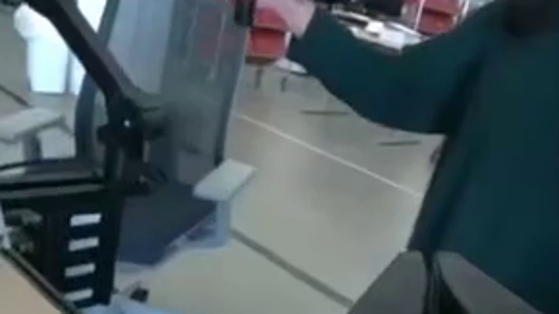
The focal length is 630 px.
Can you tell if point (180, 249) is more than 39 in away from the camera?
yes
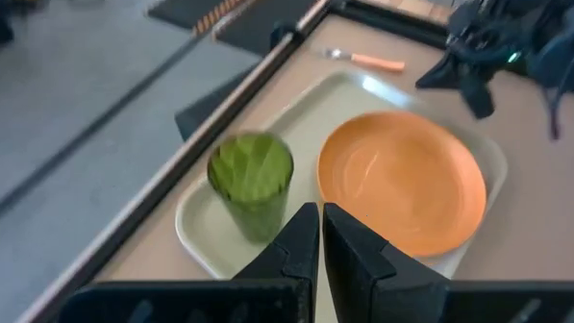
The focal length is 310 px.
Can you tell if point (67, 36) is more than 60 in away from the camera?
yes
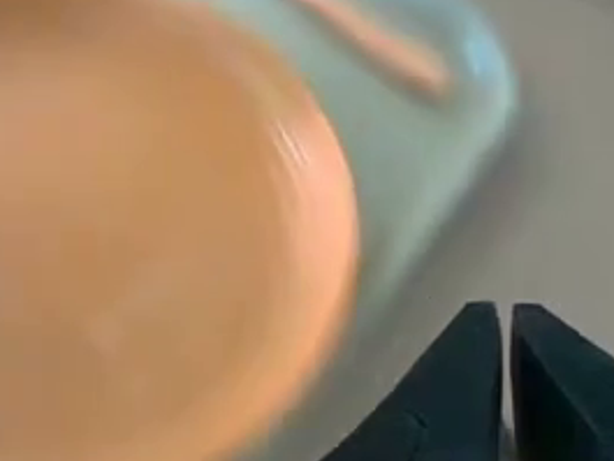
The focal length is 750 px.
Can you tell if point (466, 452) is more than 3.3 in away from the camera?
no
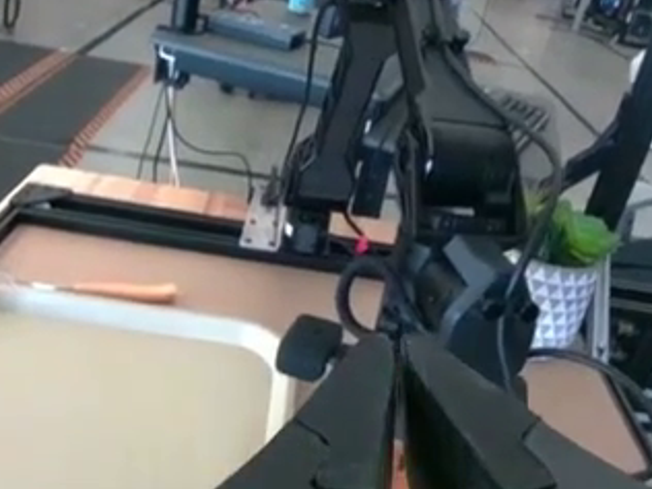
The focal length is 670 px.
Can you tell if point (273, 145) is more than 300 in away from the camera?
no
